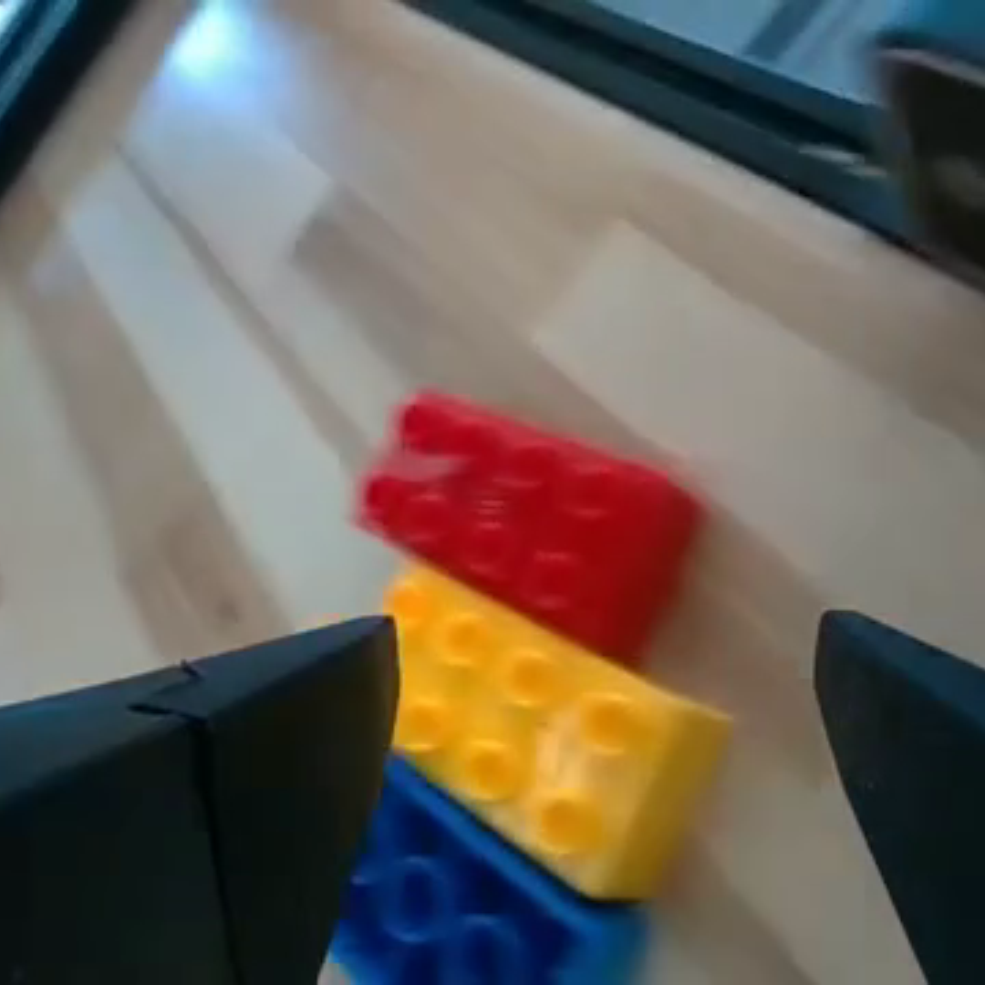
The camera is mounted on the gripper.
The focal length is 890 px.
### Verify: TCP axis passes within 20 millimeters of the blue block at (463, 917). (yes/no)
No.

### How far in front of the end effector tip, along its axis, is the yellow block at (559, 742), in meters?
0.017

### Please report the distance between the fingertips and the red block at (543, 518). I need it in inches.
1.7

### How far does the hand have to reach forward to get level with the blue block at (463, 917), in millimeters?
7

